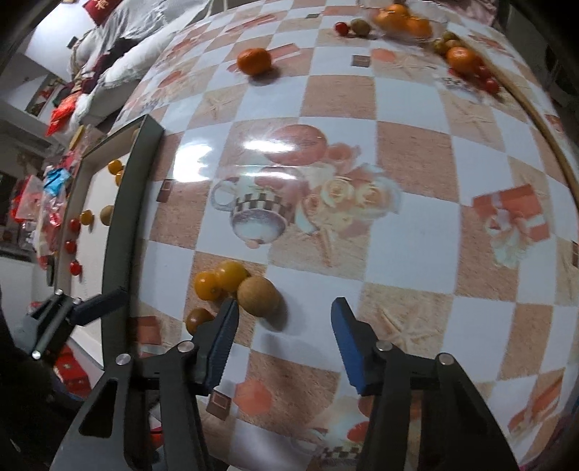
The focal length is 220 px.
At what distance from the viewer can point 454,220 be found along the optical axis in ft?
0.392

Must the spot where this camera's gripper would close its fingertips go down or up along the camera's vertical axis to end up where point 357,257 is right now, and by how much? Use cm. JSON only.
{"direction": "up", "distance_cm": 3.0}

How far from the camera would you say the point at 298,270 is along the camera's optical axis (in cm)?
14.6

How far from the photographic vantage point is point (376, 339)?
80mm

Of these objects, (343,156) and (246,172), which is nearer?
(343,156)

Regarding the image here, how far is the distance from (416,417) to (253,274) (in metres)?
0.163

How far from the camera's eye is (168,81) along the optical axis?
25.6 centimetres

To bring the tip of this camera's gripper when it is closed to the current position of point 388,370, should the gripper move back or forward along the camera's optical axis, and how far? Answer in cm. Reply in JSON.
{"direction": "back", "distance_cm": 6.8}

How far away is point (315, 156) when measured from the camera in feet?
0.513

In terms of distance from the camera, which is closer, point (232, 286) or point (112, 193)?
point (232, 286)

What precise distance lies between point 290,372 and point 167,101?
1.178 ft

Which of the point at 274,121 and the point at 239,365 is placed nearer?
the point at 239,365

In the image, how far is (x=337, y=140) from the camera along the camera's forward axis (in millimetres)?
154

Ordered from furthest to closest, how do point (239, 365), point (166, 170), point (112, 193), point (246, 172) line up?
point (112, 193)
point (166, 170)
point (246, 172)
point (239, 365)

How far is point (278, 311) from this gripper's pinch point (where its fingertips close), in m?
0.018

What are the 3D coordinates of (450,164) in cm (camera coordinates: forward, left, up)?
(12.5, -12.6, 6.2)

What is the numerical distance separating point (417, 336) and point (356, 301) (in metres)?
0.049

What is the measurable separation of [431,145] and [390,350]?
0.152 meters

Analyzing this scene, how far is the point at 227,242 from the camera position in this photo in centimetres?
16.5

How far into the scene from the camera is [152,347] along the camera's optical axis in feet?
0.563

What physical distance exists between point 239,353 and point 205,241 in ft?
0.298

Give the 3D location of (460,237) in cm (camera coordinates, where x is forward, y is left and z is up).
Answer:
(11.6, -12.0, 0.6)

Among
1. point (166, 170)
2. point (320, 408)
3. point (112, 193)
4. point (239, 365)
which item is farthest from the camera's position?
point (112, 193)

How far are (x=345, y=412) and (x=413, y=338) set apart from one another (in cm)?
6.8

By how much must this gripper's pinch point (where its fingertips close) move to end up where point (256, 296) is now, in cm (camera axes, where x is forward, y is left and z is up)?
(0.1, 1.8, 0.7)

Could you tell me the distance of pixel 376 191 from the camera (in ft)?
0.456

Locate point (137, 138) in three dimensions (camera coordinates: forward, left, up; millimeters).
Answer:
(185, 162, 120)
